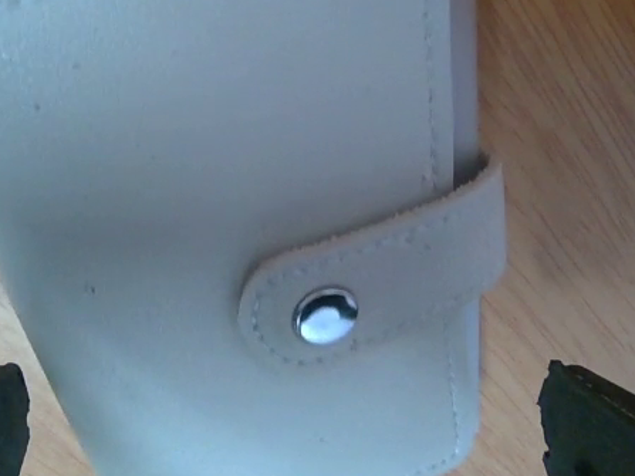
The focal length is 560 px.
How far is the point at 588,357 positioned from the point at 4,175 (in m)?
0.12

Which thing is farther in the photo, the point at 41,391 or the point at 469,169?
the point at 41,391

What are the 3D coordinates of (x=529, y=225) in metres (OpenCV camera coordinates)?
(0.041, -0.003, 0.112)

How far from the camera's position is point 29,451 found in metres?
0.12

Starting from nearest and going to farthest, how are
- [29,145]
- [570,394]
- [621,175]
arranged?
[29,145] → [570,394] → [621,175]

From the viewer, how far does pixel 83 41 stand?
0.06 meters

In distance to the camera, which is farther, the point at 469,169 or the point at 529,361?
the point at 529,361

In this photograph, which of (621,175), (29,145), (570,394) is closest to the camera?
(29,145)

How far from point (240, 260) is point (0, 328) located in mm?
57

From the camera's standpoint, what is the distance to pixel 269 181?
76 mm

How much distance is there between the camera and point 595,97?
0.10m

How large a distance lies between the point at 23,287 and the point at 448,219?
0.205 ft

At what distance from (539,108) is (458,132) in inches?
0.84

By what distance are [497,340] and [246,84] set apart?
8.4 cm

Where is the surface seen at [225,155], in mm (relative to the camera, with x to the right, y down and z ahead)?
(-12, -11, 72)

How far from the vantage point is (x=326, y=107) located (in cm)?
7.3

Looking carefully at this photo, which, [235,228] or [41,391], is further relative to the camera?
[41,391]

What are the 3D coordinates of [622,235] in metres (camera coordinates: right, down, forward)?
(0.061, -0.001, 0.116)

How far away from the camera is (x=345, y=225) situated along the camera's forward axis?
82mm

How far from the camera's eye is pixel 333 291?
8.4cm

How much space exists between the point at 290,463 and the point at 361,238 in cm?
4.7

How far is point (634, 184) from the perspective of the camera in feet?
0.36

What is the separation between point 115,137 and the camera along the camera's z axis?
2.67 inches
